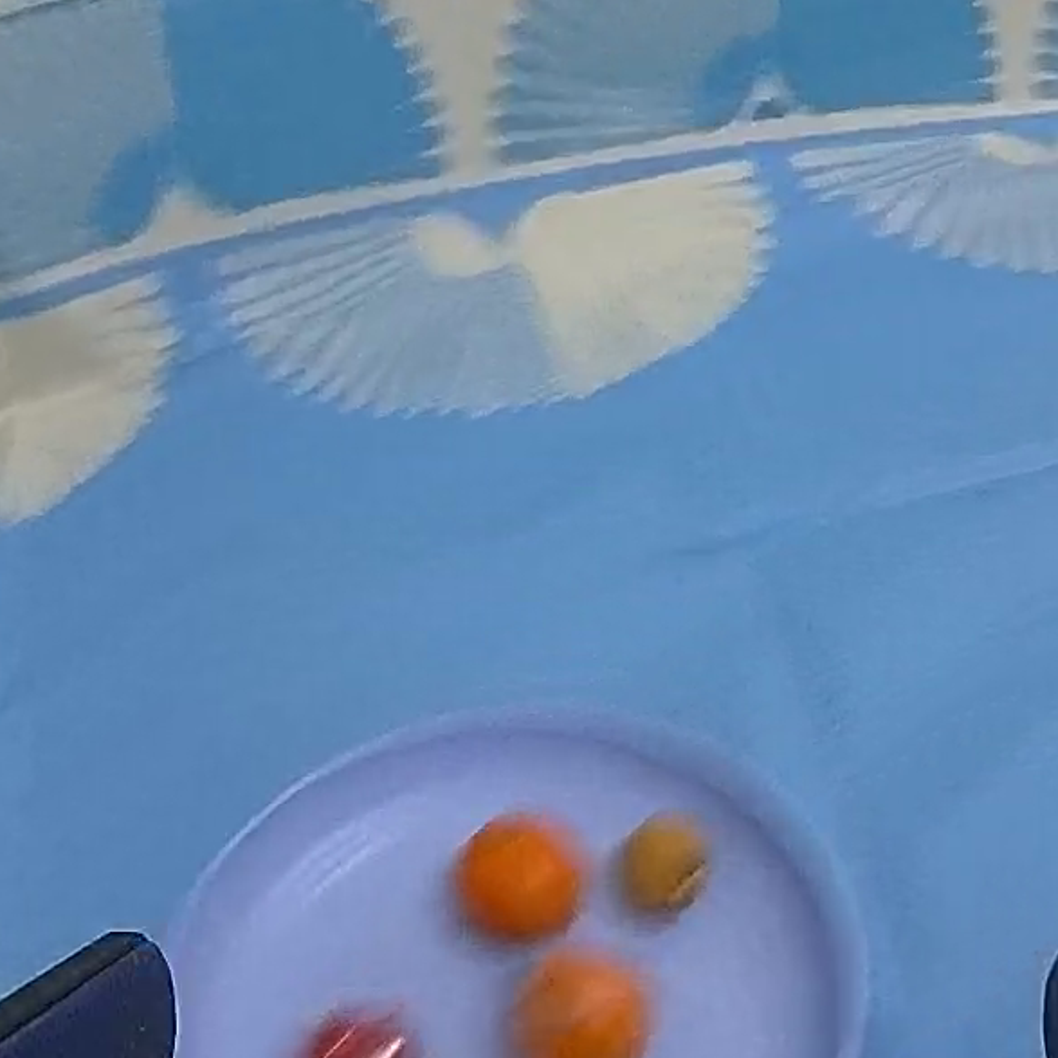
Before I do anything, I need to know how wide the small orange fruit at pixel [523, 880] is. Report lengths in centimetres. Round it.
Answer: 4 cm.
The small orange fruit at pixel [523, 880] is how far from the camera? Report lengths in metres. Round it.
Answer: 0.38 m.
